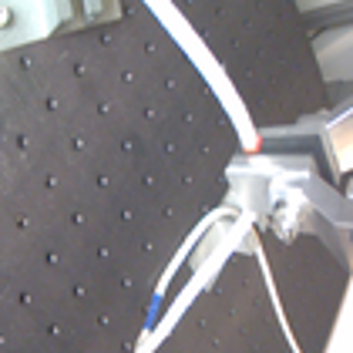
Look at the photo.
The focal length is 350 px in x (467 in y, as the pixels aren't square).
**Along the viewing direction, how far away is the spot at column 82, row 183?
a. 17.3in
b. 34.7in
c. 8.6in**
c.

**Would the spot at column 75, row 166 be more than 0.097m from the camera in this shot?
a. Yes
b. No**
a.

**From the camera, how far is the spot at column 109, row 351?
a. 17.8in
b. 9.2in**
b.

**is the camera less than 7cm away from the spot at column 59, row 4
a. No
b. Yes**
a.

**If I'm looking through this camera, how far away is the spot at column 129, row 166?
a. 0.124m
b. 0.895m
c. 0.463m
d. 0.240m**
d.

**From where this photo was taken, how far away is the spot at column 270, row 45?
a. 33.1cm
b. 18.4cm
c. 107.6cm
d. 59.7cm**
a.

